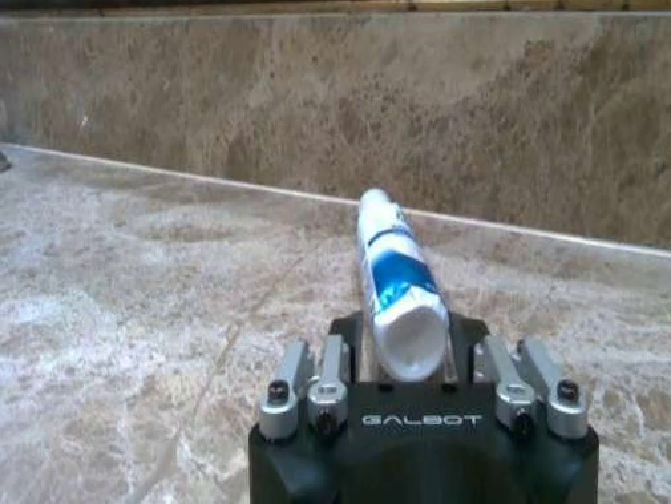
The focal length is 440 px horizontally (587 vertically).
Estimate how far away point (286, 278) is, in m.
0.297
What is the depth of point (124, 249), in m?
0.339
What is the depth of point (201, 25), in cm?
40.8
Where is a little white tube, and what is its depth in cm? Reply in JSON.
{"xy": [395, 278], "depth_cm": 22.1}
